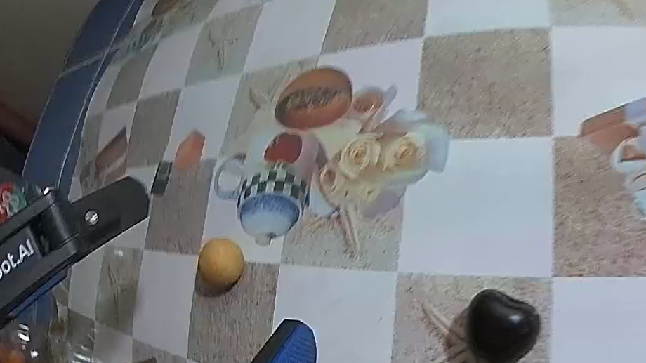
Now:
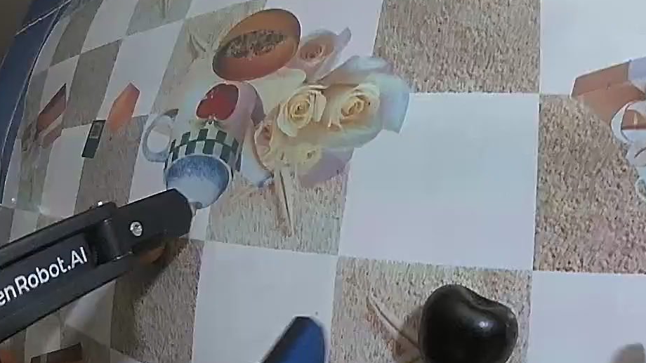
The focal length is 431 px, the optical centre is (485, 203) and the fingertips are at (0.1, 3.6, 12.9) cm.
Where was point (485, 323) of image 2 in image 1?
[516, 317]
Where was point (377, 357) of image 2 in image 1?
[431, 351]
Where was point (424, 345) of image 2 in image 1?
[469, 339]
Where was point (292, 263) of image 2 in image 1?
[359, 280]
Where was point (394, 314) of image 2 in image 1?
[444, 316]
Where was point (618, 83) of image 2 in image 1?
[617, 123]
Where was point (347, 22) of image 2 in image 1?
[392, 79]
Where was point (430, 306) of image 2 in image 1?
[473, 308]
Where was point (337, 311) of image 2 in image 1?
[398, 316]
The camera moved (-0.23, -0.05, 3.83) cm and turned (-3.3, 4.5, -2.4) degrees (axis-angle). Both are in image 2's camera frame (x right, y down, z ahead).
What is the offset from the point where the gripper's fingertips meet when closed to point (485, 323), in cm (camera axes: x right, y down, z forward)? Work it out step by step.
In image 1: (516, 317)
Lens distortion: small
Corrected for the turn = (516, 317) rotated by (3.3, -4.5, 2.4) degrees = (478, 291)
Shift in y = 291 - 323 = -32 px
Pixels from centre = 291 - 203 = 88 px
Depth = (focal length * move down - pixels from centre * move ahead) / shift = (431 * (-0.05) - 88 * 3.83) / (-32) = (-21.55 - 337.04) / (-32) = -358.59 / (-32) = 11.2 cm
Right of the camera = (x - centre x) * depth / focal length = (485 - 485) * 11.2 / 431 = 0.0 cm
Down from the camera = (y - centre y) * depth / focal length = (323 - 203) * 11.2 / 431 = 3.1 cm
Offset = (right, down, depth) - fingertips = (0.0, 3.1, 11.2) - (0.1, 3.6, 12.9) = (-0.1, -0.5, -1.7) cm
Between the fingers? yes
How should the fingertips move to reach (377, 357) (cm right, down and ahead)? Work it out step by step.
In image 1: (431, 351)
Lens distortion: significant, but it mostly cancels in the depth
Corrected for the turn = (431, 351) rotated by (3.3, -4.5, 2.4) degrees = (392, 322)
Shift in y = 322 - 357 = -35 px
Pixels from centre = 322 - 203 = 119 px
Depth = (focal length * move down - pixels from centre * move ahead) / shift = (431 * (-0.05) - 119 * 3.83) / (-35) = (-21.55 - 455.77) / (-35) = -477.32 / (-35) = 13.6 cm
Right of the camera ≈ -3.7 cm
Down from the camera ≈ 5.2 cm
Offset = (right, down, depth) - fingertips = (-3.7, 5.2, 13.6) - (0.1, 3.6, 12.9) = (-3.8, 1.6, 0.7) cm
Between the fingers? maybe
